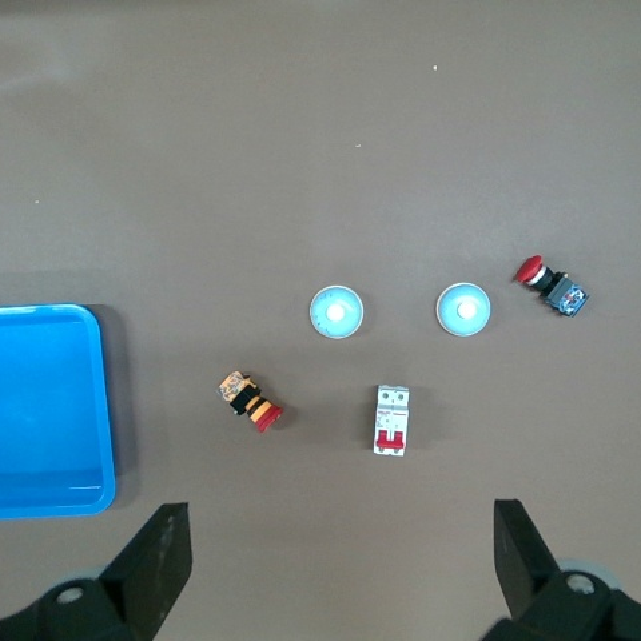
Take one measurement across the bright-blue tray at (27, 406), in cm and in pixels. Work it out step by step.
Actual size ≈ 25.9 cm
Edge pixels: (20, 307), (30, 515)
Size in the image = √((30 - 20)² + (515 - 307)²) = 208 px
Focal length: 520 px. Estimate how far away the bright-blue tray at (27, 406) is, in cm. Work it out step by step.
Depth = focal length · actual size / size in the image = 520 · 25.9 / 208 = 64.8 cm
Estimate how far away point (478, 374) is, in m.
0.63
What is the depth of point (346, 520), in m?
0.65
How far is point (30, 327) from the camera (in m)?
0.65
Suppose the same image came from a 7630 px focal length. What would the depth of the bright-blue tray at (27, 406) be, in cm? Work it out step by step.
Depth = focal length · actual size / size in the image = 7630 · 25.9 / 208 = 950.1 cm
